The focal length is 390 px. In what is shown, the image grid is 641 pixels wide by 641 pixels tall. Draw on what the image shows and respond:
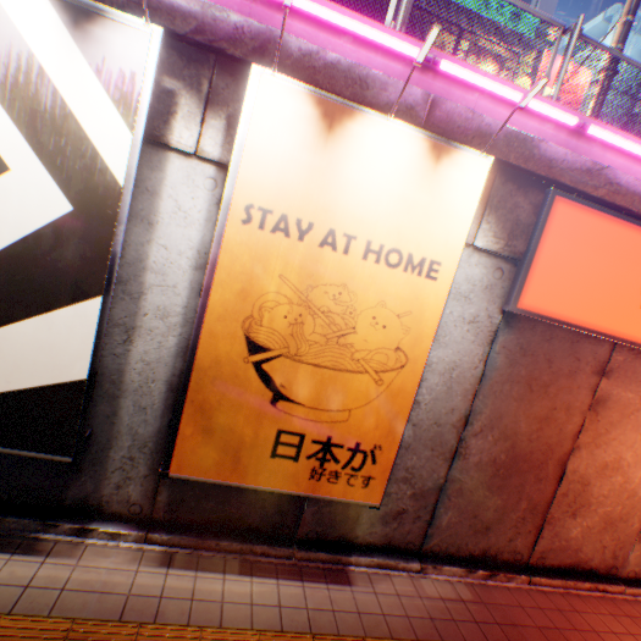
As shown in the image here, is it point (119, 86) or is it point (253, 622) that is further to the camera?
point (253, 622)

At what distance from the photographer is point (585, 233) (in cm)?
539

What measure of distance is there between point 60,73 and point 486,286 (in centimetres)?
526

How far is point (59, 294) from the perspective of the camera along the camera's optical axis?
3.86 metres

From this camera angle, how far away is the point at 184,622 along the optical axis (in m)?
4.06

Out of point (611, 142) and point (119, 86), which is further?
point (611, 142)

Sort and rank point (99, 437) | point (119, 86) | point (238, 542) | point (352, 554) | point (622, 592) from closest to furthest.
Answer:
point (119, 86)
point (99, 437)
point (238, 542)
point (352, 554)
point (622, 592)

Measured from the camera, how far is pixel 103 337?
402 centimetres

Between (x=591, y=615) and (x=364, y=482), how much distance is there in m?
4.63

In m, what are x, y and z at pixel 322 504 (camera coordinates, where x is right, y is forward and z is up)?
(0.03, 5.50, -2.66)

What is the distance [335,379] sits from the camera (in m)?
4.52

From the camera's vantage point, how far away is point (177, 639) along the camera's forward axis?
385 cm

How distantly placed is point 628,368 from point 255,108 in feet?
21.3

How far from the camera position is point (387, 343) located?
4.56 m

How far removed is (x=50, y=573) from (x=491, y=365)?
605 centimetres

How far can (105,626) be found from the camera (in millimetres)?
3783

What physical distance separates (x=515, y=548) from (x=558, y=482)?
4.27 feet

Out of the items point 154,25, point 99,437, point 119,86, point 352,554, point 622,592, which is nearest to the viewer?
point 119,86

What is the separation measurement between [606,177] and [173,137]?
17.9 ft

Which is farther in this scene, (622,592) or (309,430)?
(622,592)

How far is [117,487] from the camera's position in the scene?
4945 mm

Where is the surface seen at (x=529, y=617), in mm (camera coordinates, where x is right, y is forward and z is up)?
(3048, 5515, -4339)

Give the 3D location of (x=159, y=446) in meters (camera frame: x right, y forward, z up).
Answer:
(-2.08, 4.96, -1.63)
